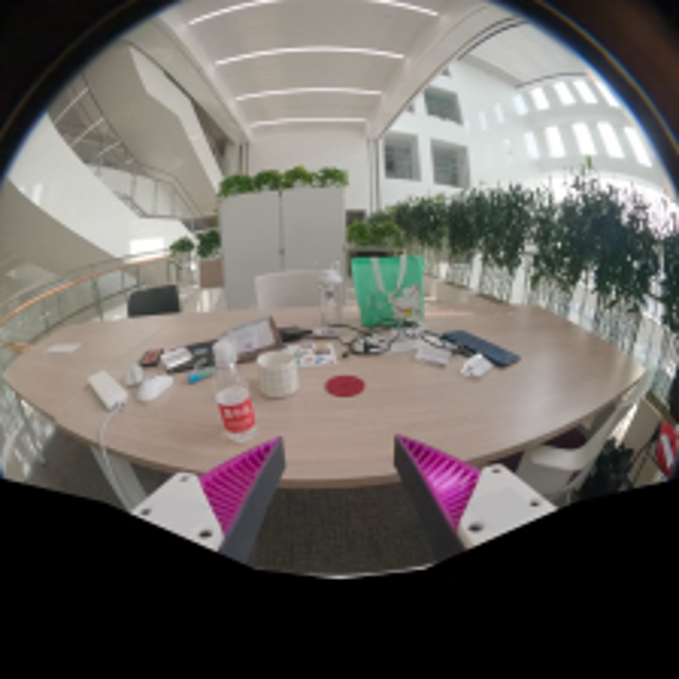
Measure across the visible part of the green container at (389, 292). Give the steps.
Actual span ≈ 24.3 cm
Edge pixels: (357, 292), (423, 288)
Span in the image = √((423 - 357)² + (292 - 288)²) = 66 px
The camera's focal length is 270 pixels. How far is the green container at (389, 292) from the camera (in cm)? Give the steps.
Depth = focal length · actual span / span in the image = 270 · 24.3 / 66 = 99.4 cm
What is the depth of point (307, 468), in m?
0.371
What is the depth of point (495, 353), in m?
0.718
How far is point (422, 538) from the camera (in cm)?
88.2
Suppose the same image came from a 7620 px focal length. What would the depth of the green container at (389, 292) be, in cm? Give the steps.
Depth = focal length · actual span / span in the image = 7620 · 24.3 / 66 = 2805.5 cm
